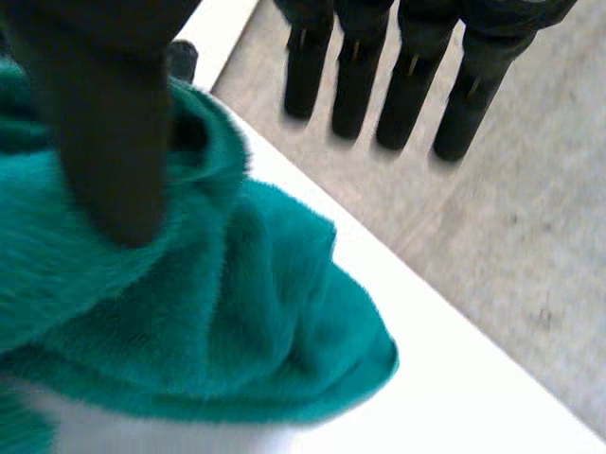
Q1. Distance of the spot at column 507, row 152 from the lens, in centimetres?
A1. 52.4

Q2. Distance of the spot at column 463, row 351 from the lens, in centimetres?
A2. 41.7

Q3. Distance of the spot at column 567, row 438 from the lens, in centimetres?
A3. 38.5

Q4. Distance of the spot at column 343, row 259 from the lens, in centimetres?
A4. 43.4

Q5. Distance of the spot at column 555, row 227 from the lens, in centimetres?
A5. 48.8

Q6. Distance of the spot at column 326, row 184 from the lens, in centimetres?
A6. 68.9

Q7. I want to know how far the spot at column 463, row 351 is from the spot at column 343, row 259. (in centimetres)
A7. 16.9

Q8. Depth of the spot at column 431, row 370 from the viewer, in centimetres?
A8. 32.7

